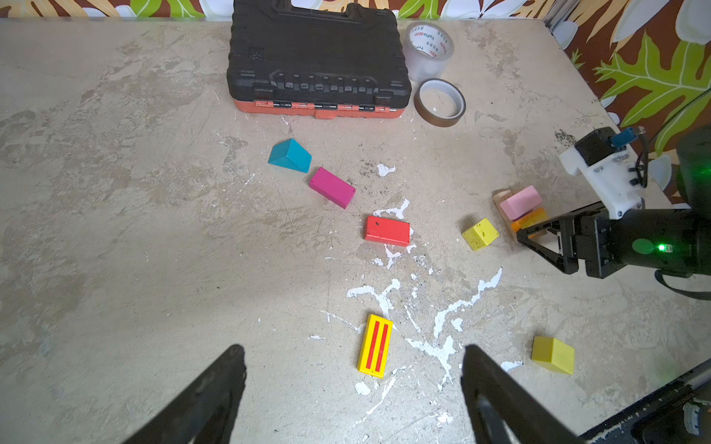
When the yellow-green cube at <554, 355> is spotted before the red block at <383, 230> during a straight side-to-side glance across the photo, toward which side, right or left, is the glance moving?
left
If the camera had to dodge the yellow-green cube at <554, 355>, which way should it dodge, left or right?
left
